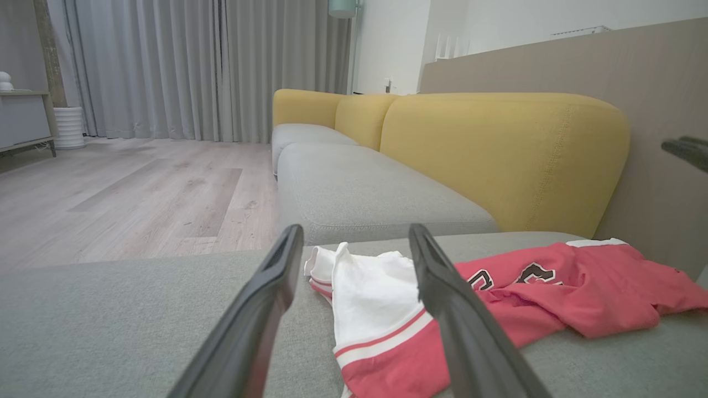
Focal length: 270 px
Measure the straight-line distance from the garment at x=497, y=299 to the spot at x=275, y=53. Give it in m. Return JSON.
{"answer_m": 3.55}
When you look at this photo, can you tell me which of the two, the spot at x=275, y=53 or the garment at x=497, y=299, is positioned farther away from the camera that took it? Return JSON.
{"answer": "spot at x=275, y=53"}
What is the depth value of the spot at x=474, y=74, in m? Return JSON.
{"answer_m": 1.33}
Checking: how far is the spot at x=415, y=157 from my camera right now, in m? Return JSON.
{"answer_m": 1.27}
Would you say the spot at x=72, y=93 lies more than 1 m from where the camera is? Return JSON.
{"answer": true}
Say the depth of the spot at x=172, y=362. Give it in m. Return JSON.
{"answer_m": 0.21}
